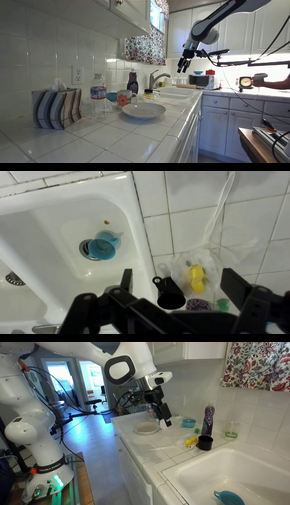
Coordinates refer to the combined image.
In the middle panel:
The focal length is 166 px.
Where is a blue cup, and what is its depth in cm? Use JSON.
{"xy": [103, 248], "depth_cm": 60.6}
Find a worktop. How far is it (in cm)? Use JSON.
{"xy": [192, 227], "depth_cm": 36.5}
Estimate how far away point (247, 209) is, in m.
0.335
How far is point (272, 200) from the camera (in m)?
0.321
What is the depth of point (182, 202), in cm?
32.9
